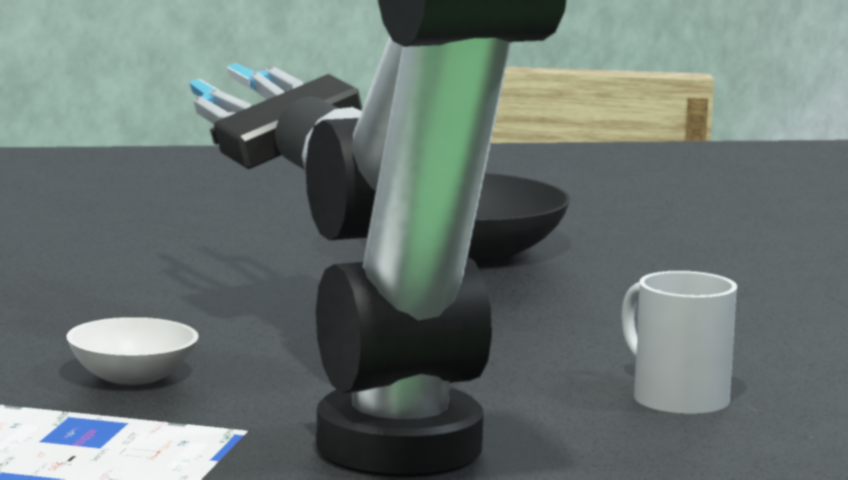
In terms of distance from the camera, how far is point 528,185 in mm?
2444

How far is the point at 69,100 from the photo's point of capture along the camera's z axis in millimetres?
5223

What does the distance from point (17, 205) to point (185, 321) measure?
0.432 metres

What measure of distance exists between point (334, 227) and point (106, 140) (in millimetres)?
3450

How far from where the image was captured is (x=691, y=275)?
1983 millimetres

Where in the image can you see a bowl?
(132,348)

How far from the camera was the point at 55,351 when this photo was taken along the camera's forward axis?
80.53 inches

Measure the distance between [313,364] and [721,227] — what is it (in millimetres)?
612

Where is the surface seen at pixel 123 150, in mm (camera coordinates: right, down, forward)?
(-320, -95, 2760)

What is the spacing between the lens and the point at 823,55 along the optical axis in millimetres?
6888

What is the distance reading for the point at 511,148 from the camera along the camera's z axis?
2825 millimetres

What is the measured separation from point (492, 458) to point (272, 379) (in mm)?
237

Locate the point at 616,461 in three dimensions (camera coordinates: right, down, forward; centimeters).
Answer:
(13.6, 15.6, 182.8)

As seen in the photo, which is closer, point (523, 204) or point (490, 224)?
point (490, 224)

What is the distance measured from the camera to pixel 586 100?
11.443ft

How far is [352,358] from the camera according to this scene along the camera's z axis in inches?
69.74

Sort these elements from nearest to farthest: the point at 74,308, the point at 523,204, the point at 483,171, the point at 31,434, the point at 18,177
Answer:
the point at 483,171, the point at 31,434, the point at 74,308, the point at 523,204, the point at 18,177

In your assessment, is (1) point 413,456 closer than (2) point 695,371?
Yes
